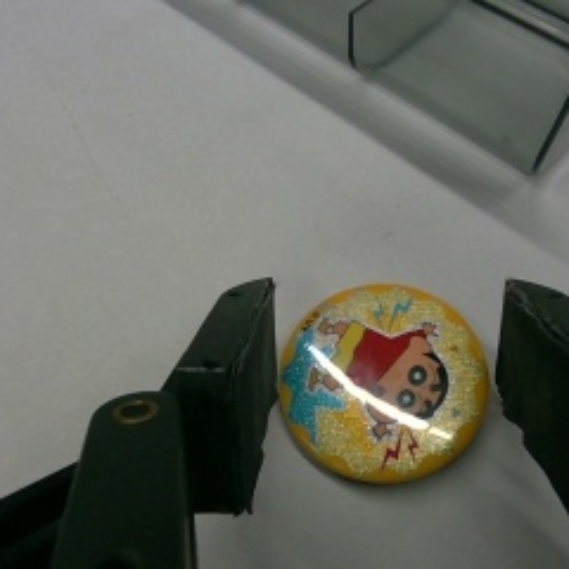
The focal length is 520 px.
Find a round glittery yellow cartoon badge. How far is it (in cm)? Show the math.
Position in the image: (382, 385)
Opposite edges: (278, 384), (487, 384)
Apparent span = 487 − 278 = 209 px
Real span ≈ 3.8 cm
Depth = focal length × real span ÷ apparent span = 520 × 3.8 ÷ 209 = 9.5 cm
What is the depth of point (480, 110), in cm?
12.6
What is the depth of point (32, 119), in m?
0.150
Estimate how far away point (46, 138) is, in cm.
14.6
